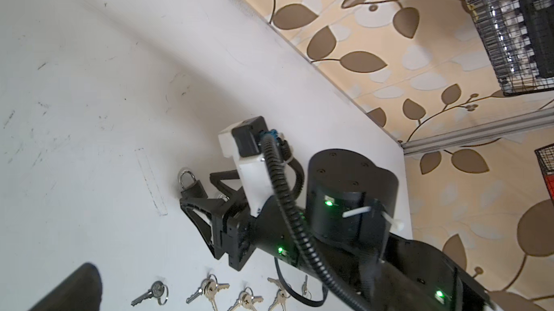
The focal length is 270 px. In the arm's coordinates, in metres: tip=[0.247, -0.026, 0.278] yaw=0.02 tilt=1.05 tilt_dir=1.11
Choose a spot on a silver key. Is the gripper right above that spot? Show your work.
Silver key: at (159, 289)
Going straight down, the gripper lands at: (75, 262)
Gap right in the picture: about 0.098 m
Gap up in the picture: about -0.029 m
Picture right, in the arm's axes = (cos(yaw), sin(yaw)) = (cos(0.02), sin(0.02)) = (1.000, 0.020)
Picture up, in the arm's axes = (-sin(yaw), cos(yaw)) = (-0.020, 1.000)
Move = gap right * picture right + gap up * picture up = 0.098 * (1.000, 0.020) + (-0.029) * (-0.020, 1.000) = (0.099, -0.027) m
New position = tip + move = (0.247, -0.026) + (0.099, -0.027) = (0.346, -0.053) m
Length of the move = sqrt(0.099^2 + (-0.027)^2) = 0.103 m
Lined up (within 0.02 m)? 0.103 >= 0.02, so no
